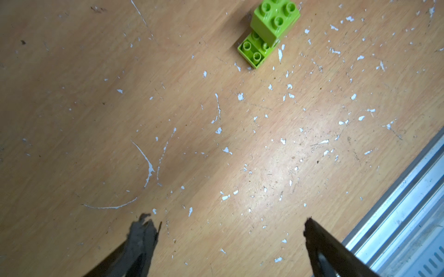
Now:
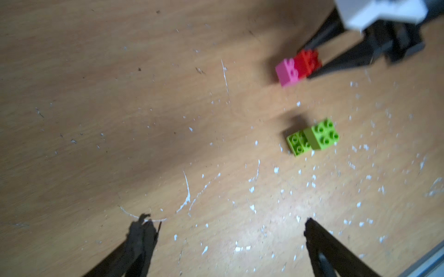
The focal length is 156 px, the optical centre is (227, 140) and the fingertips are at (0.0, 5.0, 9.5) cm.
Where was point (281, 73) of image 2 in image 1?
out of view
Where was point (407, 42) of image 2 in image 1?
out of view
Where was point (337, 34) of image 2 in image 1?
out of view
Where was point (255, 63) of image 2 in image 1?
out of view
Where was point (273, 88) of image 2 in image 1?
out of view
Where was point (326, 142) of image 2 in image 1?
[279, 23]
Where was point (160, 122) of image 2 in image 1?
[81, 97]
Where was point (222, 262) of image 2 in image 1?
[213, 215]
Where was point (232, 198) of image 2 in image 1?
[200, 149]
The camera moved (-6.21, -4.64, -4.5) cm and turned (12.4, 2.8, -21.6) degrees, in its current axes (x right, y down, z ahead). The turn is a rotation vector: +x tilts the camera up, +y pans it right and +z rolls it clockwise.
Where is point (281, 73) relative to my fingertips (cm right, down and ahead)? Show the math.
Match in image 1: out of view, so can't triangulate
Depth: about 24.6 cm
Right of the camera: about 8.5 cm
Down from the camera: about -10.0 cm
Offset = (right, down, depth) - fingertips = (8.5, -10.0, 24.6) - (0.0, 5.0, 9.5) = (8.5, -15.0, 15.1) cm
Would the fingertips close on that exact spot? no
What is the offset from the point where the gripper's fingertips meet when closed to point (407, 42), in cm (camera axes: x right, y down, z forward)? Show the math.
Match in image 1: out of view, so can't triangulate
Depth: about 15.3 cm
Right of the camera: about 17.7 cm
Down from the camera: about -9.1 cm
Offset = (right, down, depth) - fingertips = (17.7, -9.1, 15.3) - (0.0, 5.0, 9.5) = (17.7, -14.1, 5.8) cm
Would the fingertips close on that exact spot? no
